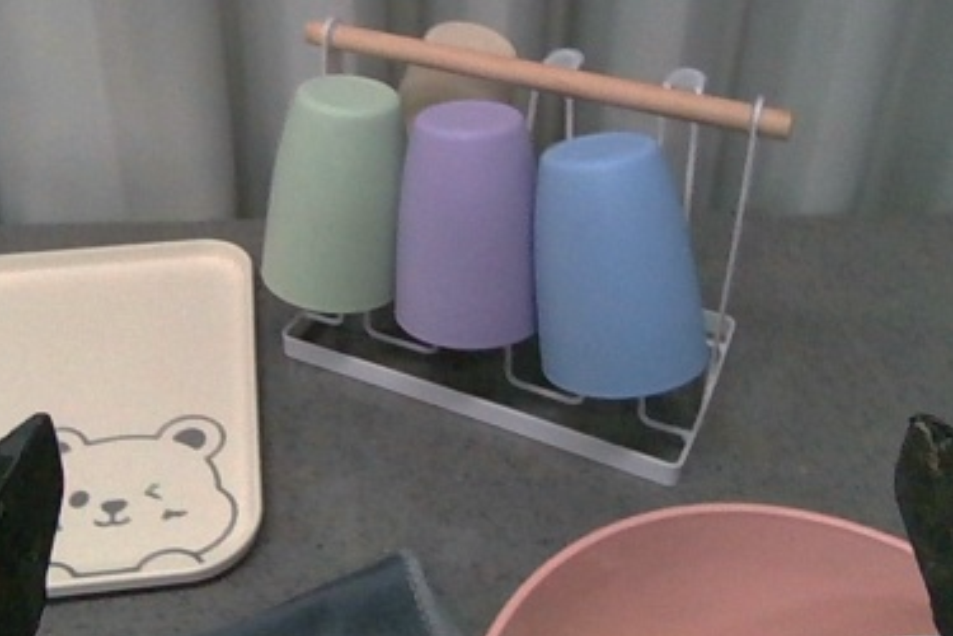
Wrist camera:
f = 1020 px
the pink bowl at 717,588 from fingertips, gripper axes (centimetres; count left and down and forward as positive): (-11.0, +22.0, +16.3)
